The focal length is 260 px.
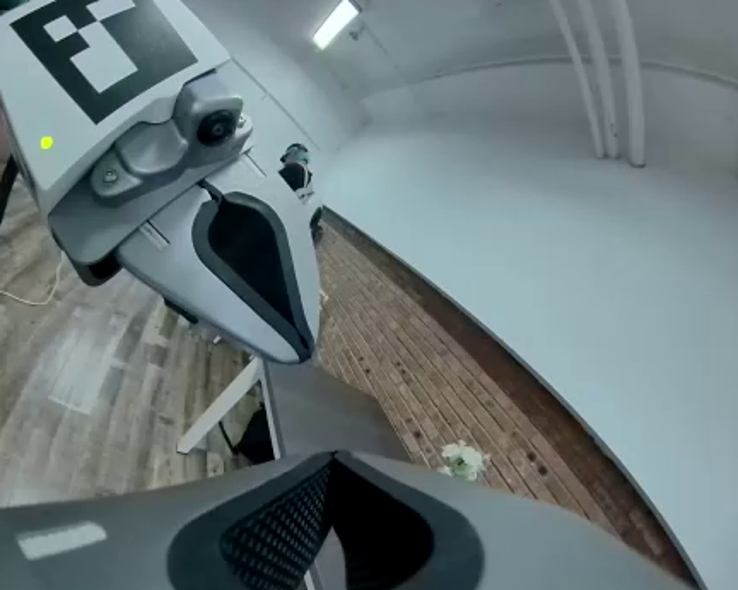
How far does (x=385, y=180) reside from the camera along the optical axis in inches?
101.51

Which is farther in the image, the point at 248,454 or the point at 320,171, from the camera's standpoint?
the point at 320,171

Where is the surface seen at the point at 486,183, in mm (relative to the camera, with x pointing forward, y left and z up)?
(1728, -824, 785)

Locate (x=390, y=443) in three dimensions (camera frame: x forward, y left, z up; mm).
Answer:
(1058, -109, -669)

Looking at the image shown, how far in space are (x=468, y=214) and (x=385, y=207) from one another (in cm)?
83.4

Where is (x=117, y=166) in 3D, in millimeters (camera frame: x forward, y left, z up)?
(76, 104, 59)

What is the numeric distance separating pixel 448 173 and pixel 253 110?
3078 millimetres

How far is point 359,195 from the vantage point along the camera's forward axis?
2709mm

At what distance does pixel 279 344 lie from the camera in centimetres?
12.1

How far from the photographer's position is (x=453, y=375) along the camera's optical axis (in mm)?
1252

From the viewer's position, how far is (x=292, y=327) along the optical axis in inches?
5.04

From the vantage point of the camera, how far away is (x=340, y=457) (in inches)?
3.82

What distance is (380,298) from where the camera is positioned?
1866mm

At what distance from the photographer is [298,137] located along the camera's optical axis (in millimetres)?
3681

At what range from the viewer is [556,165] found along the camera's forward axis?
1.452 m

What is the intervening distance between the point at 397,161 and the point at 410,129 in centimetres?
76.0

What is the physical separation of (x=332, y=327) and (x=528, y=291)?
4.439 ft

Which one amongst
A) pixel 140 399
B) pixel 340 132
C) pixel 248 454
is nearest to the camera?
pixel 140 399

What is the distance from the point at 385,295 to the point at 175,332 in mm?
1483

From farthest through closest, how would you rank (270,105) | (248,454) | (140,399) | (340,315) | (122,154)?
(270,105) > (340,315) > (248,454) > (140,399) > (122,154)

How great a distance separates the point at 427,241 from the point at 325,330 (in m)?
1.005

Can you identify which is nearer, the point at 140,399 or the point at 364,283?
the point at 140,399

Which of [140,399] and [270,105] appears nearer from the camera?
[140,399]
